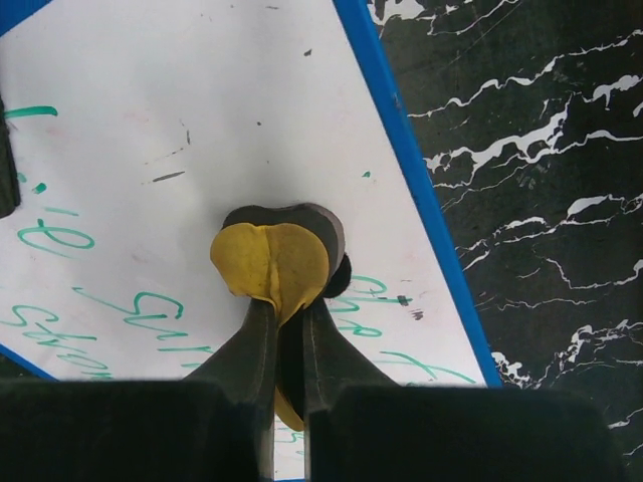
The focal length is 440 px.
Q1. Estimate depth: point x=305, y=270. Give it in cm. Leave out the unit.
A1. 11.8

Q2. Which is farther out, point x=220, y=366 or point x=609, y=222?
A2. point x=609, y=222

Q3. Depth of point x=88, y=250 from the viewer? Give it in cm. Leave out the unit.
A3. 14.9

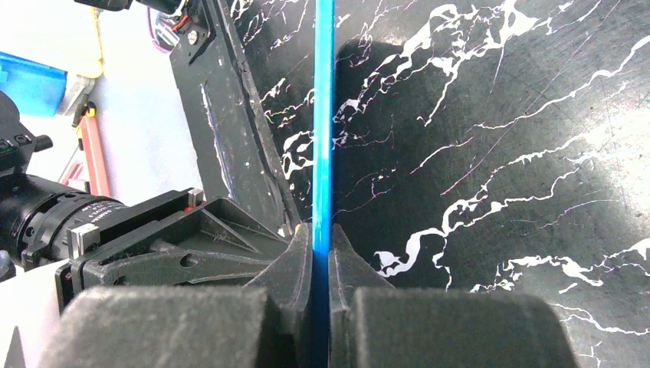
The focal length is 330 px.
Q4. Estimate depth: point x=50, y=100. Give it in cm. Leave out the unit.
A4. 72.8

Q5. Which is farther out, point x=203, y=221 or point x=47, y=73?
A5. point x=47, y=73

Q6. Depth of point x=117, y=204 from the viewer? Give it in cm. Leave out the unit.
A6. 20.7

